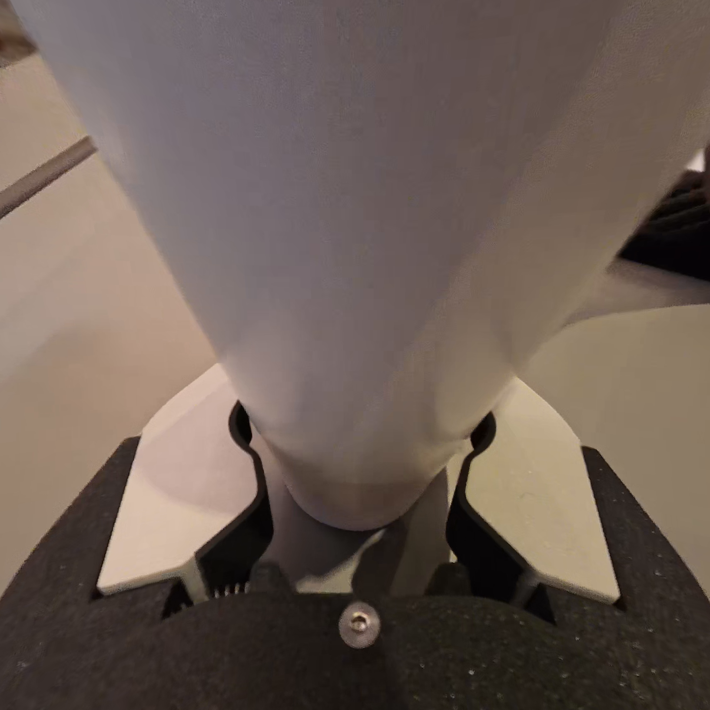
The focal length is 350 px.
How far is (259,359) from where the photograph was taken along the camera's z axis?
61 millimetres

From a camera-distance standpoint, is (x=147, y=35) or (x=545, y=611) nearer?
(x=147, y=35)

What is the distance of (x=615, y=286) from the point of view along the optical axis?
255 mm

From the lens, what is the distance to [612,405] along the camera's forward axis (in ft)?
0.652

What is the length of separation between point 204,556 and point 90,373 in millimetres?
181

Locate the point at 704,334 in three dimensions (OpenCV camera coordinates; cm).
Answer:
(23.7, -1.2, 23.3)

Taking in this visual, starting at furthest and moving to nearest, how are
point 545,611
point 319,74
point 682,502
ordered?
1. point 682,502
2. point 545,611
3. point 319,74

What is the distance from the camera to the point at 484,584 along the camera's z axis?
66 millimetres

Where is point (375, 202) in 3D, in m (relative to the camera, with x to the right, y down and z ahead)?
(0.002, -0.015, 0.036)

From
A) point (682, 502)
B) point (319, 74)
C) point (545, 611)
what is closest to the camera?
point (319, 74)

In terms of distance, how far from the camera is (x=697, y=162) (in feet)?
1.105

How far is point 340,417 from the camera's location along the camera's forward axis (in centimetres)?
6.8

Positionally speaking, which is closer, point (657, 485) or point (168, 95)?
point (168, 95)

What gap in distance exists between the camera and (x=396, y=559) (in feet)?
0.487

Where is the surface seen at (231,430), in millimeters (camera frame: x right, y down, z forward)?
(-32, 20, 89)

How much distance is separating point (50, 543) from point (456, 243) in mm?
83

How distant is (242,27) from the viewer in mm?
29

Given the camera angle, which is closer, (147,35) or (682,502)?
(147,35)

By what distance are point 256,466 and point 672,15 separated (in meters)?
0.085

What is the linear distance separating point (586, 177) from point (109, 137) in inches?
1.96

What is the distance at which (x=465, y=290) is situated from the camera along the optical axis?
0.045 m

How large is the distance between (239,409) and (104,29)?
8.0cm

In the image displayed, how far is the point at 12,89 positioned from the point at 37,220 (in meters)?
0.220
